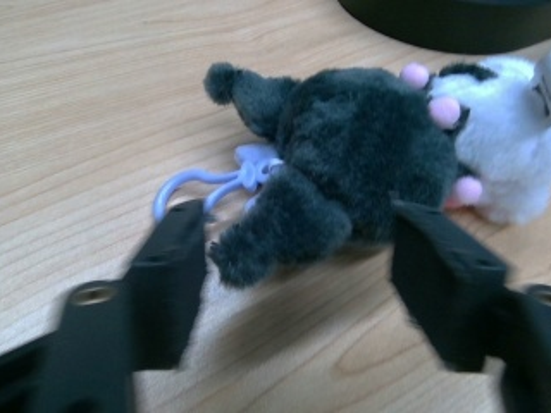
I want to know how far pixel column 49, row 59 is from the camera. Round it.
Answer:
8 in
Which of pixel column 247, row 83 and the plush toy seen at column 381, row 147 is at the front, depth-wise?
Answer:
The plush toy seen at column 381, row 147
Is pixel column 160, row 88 nearer the camera than pixel column 116, row 305, or is it the reverse?
Answer:
Pixel column 116, row 305
What distance is pixel column 47, row 300 from the camera at? Round it.
Answer:
5 in
Give me the direct distance from the plush toy seen at column 381, row 147 to pixel column 116, row 305. Round it.
Answer:
3 in
How far off is pixel column 405, row 116 from whoever took this picture? Round it.
Answer:
5 in
